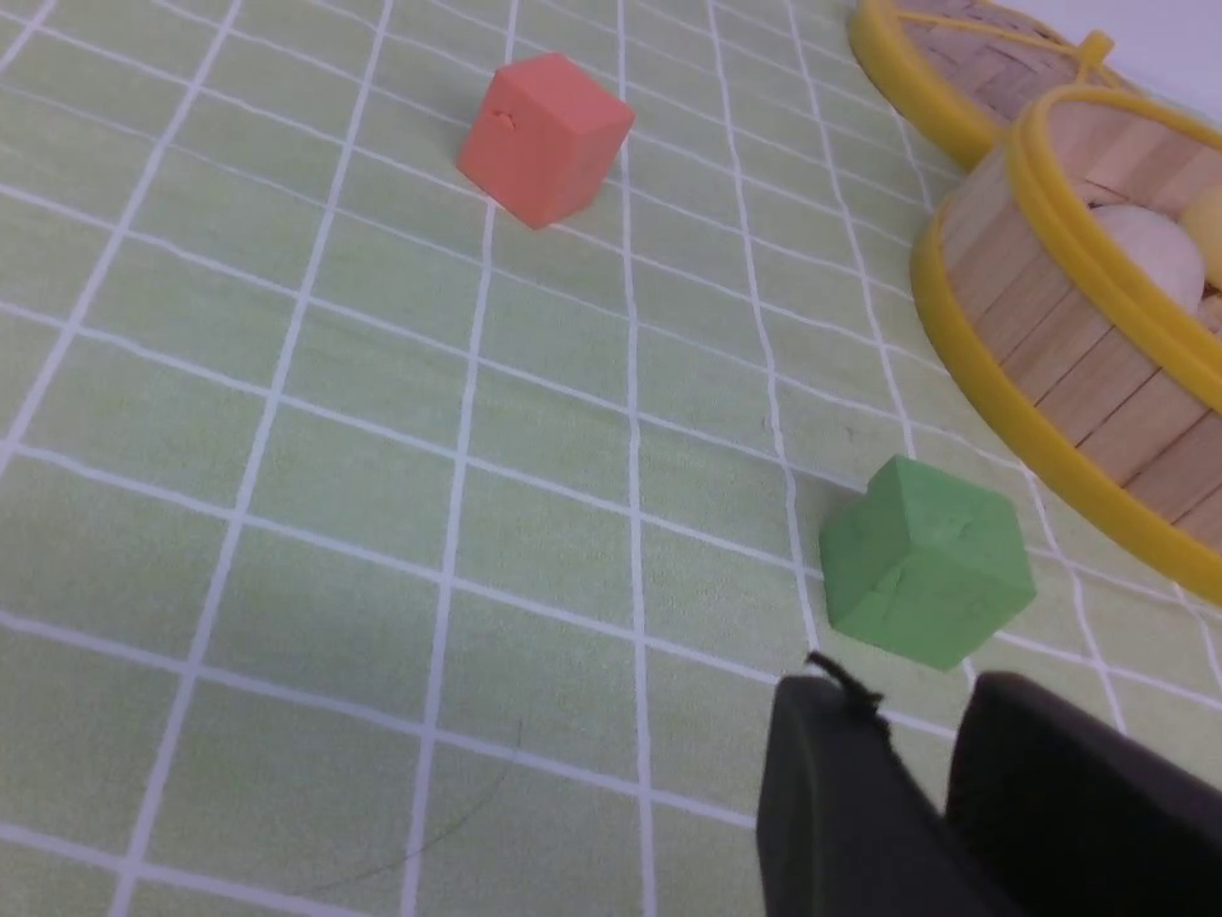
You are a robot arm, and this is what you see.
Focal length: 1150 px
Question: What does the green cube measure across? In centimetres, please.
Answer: 5.4 cm

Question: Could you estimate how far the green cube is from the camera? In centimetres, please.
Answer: 27.7 cm

